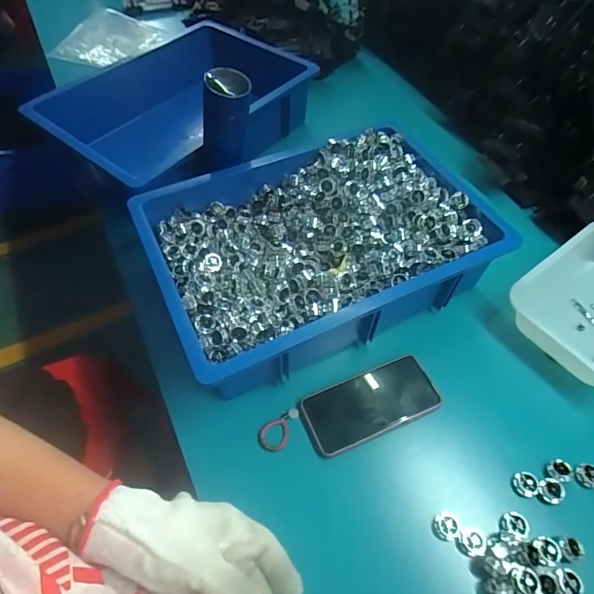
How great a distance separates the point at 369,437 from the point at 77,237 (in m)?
1.874

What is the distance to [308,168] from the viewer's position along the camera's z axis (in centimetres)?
69.6

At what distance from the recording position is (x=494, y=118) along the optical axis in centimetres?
93.1

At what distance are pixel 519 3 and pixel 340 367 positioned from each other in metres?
0.971

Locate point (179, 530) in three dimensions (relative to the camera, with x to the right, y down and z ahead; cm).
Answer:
(-8.3, 16.6, 30.2)

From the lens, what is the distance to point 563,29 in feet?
2.743

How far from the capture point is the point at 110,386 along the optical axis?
1.144m

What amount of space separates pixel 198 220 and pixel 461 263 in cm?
38.7

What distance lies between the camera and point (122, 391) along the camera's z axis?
1.150m

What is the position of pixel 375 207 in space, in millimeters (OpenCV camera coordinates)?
(122, -139, 654)

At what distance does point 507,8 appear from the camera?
37.95 inches

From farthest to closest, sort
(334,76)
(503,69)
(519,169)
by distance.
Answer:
(334,76) → (503,69) → (519,169)

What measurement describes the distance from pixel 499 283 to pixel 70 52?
1243 mm

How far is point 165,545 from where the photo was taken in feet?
0.953

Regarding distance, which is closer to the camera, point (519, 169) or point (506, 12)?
point (519, 169)

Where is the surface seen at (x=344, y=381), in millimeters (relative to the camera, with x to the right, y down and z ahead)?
(63, 112, 560)

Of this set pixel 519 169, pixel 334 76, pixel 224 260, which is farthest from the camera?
pixel 334 76

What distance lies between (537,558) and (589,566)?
0.058m

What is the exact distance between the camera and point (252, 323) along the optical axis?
0.515 m

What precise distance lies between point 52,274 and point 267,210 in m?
1.676

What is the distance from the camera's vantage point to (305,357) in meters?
0.584

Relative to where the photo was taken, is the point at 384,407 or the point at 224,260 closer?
the point at 384,407

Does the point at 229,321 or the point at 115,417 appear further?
the point at 115,417
